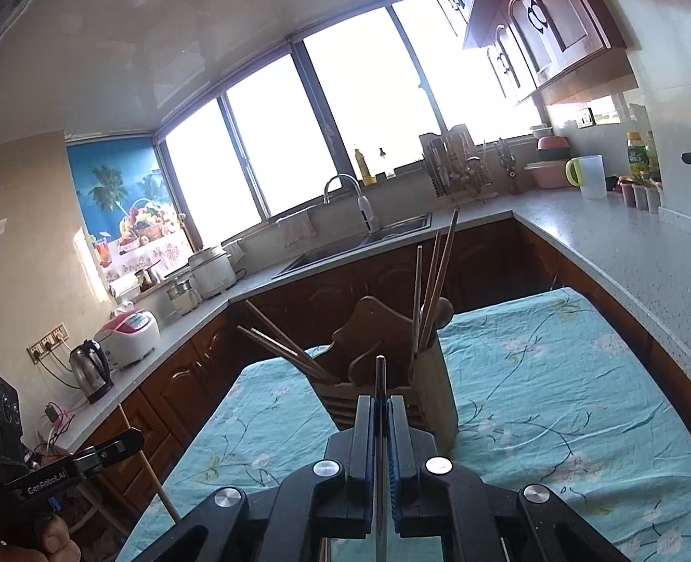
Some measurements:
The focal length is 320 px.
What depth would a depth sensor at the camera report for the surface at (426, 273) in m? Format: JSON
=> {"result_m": 1.30}
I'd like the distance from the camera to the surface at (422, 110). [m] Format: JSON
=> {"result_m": 1.71}
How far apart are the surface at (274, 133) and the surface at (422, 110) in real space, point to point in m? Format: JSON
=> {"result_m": 0.99}
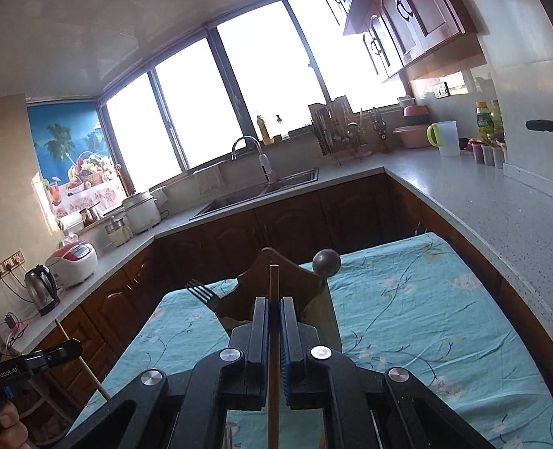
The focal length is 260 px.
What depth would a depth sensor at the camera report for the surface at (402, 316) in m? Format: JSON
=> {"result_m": 0.35}
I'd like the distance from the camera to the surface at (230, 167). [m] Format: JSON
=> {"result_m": 1.83}
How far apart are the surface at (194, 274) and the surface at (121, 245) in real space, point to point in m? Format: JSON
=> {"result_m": 0.65}
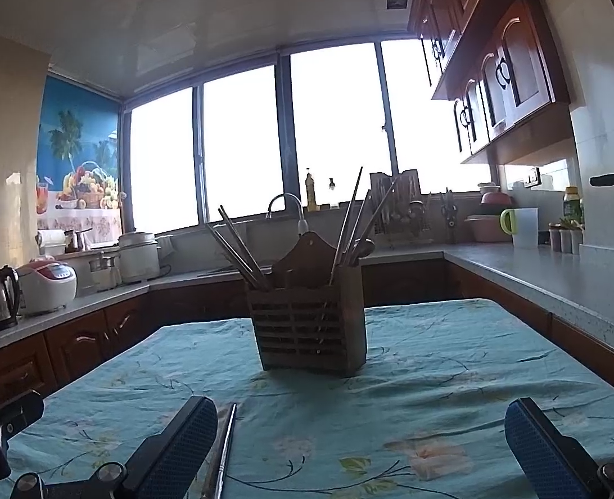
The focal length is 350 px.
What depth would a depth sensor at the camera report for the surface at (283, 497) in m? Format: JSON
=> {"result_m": 0.20}
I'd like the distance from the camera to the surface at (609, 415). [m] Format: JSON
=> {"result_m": 0.19}
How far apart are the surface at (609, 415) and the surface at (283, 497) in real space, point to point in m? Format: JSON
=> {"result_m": 0.29}
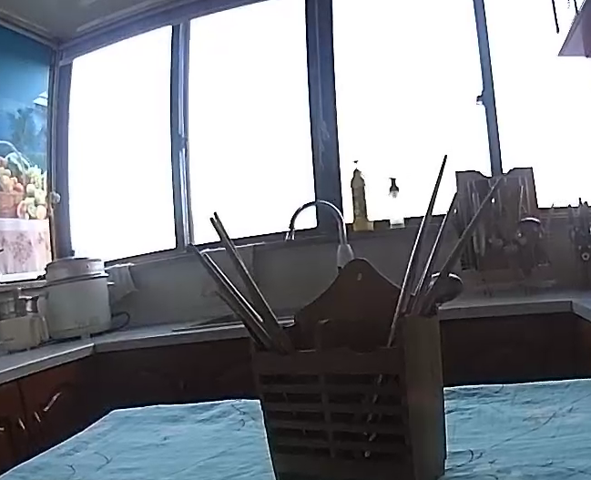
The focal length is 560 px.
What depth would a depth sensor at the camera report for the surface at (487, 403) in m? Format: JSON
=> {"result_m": 0.61}
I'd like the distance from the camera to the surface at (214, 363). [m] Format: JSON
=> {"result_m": 1.56}
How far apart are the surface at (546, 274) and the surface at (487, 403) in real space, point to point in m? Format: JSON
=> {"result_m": 1.20}
